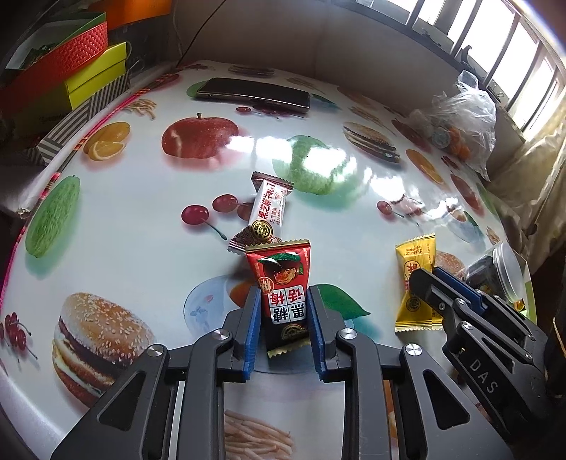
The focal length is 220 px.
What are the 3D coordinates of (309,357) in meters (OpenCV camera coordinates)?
(0.017, 0.073, 0.119)

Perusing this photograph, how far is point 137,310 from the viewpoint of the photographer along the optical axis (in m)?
0.11

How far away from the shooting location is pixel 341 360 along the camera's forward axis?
0.223 ft

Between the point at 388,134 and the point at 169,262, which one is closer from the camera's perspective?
the point at 169,262

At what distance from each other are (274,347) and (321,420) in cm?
6.1

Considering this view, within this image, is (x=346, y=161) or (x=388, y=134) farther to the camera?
(x=388, y=134)

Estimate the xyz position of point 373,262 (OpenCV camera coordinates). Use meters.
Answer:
(0.075, 0.020, 0.165)

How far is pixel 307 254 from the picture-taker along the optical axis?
128mm

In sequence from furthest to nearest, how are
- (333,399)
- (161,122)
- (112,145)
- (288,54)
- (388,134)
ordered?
(288,54) > (388,134) > (161,122) > (112,145) > (333,399)

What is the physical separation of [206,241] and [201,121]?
0.516 ft

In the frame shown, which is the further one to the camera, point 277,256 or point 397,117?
point 397,117

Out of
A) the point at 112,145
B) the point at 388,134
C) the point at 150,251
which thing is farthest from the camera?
the point at 388,134

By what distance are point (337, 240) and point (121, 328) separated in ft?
0.55

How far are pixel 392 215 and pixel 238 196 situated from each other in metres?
0.15

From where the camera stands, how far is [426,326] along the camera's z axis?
4.96 inches

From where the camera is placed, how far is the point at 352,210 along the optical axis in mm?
189

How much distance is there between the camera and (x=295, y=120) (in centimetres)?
24.9

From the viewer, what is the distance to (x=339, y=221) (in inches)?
7.01

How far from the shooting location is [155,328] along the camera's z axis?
0.11 metres

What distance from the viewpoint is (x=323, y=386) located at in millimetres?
111

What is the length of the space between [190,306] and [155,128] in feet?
0.66

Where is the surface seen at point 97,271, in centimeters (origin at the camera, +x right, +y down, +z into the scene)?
(-13.1, 2.4, 11.2)

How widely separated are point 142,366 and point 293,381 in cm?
8.9
